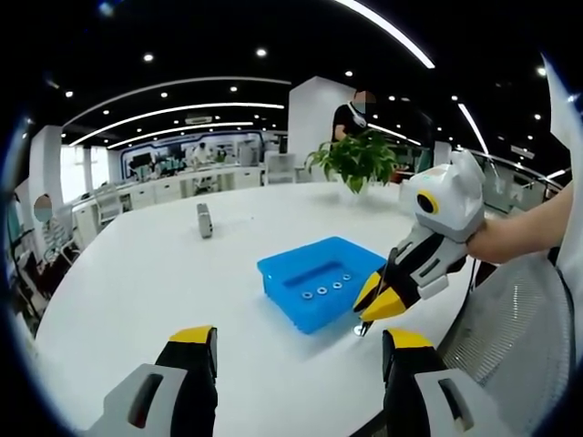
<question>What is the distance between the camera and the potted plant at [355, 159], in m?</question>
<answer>roughly 0.643 meters</answer>
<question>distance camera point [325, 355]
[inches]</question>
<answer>roughly 7.3 inches</answer>
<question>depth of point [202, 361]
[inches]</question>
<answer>roughly 2.5 inches</answer>
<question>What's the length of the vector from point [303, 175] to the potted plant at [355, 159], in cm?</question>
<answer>roughly 237.6 centimeters</answer>
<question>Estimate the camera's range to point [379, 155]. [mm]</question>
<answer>roughly 652 millimeters</answer>
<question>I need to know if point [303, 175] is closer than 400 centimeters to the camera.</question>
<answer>yes</answer>
